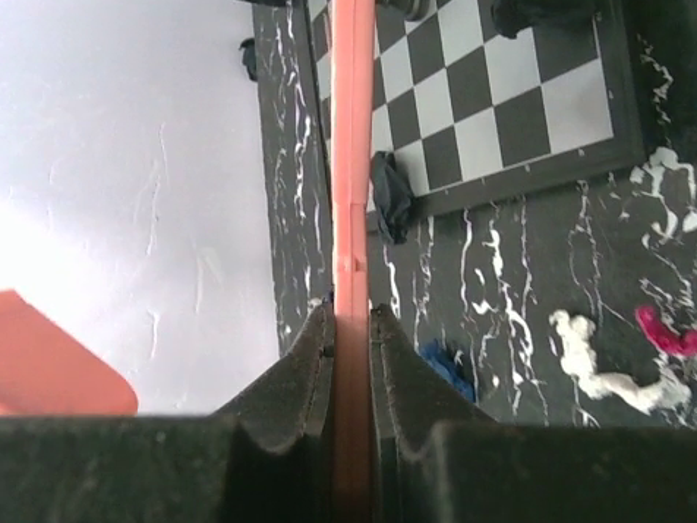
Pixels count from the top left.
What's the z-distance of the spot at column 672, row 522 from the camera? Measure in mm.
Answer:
31mm
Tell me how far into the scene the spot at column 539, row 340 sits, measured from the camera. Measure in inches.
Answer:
13.0in
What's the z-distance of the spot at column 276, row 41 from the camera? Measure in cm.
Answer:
63.9cm
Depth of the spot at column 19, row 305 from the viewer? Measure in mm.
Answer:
348mm
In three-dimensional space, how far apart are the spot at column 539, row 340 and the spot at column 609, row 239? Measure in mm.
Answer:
78mm
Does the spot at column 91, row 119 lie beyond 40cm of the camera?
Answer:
Yes
